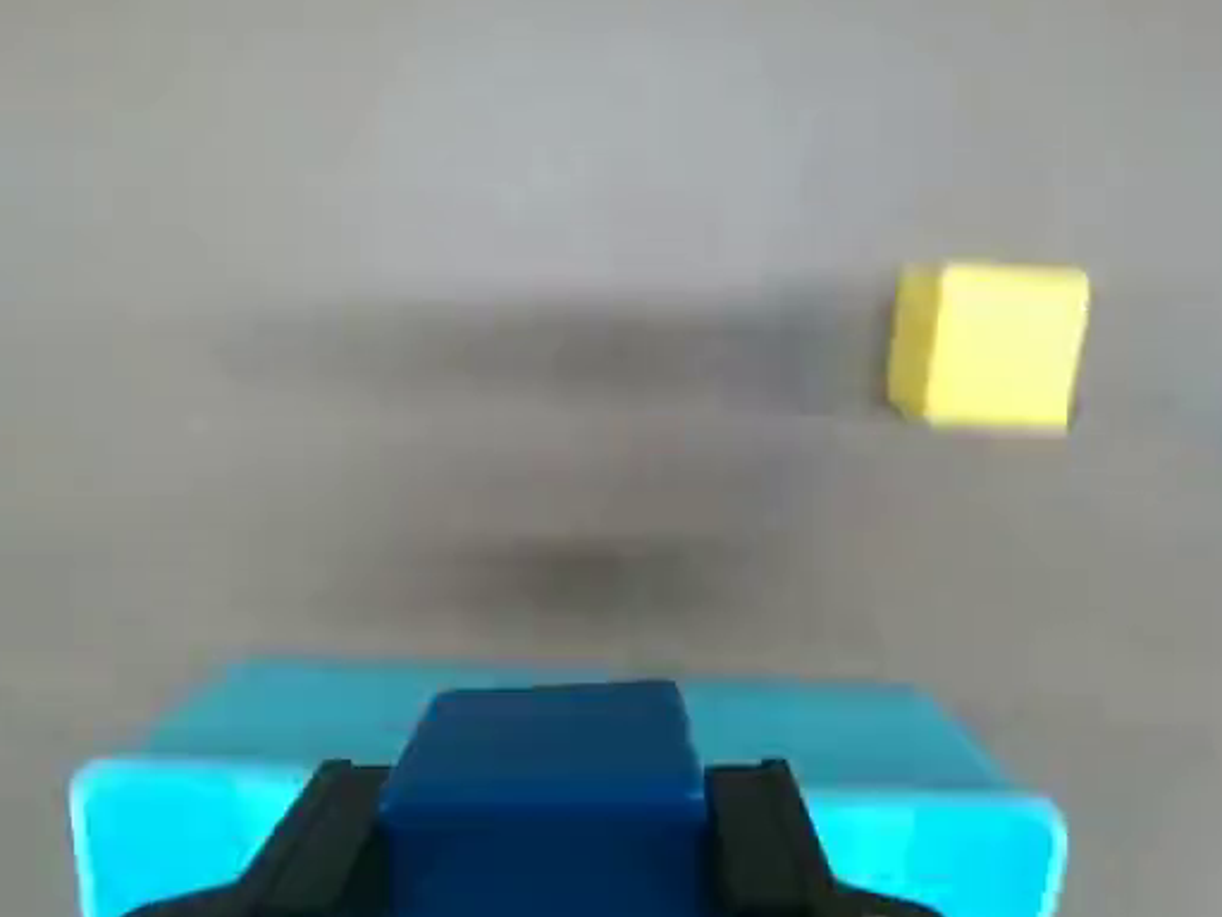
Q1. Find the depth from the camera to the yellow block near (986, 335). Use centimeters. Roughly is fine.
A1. about 30 centimeters

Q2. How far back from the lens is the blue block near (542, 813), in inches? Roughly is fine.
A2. about 5 inches

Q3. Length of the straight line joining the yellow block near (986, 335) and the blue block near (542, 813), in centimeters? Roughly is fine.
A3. about 25 centimeters

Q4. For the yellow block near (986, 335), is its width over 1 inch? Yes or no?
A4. yes

